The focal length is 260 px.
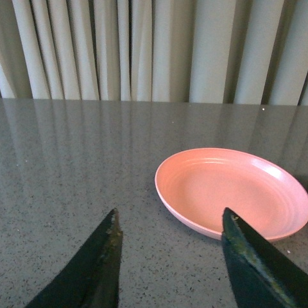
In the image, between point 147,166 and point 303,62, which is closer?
point 147,166

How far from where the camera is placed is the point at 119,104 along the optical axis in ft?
2.370

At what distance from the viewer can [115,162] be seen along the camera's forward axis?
1.449ft

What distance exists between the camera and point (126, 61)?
68.1 centimetres

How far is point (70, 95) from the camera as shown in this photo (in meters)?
0.733

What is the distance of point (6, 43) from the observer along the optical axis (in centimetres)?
68.1

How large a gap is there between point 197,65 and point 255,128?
0.241 m

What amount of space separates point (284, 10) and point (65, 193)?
660 millimetres

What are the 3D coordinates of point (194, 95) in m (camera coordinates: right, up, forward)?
(0.117, 0.167, 0.747)

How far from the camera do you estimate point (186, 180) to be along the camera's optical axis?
387 mm

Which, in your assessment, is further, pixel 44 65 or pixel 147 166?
pixel 44 65

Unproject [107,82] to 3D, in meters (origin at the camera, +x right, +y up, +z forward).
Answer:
(-0.129, 0.198, 0.706)

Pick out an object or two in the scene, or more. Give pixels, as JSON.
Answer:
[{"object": "plate", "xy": [194, 219]}]

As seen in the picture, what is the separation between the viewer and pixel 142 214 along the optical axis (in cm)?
32.7

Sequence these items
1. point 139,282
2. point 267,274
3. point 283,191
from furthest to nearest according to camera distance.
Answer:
point 283,191
point 139,282
point 267,274

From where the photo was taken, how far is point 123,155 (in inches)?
18.27

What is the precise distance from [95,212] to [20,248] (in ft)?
0.310

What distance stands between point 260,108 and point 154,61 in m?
0.322
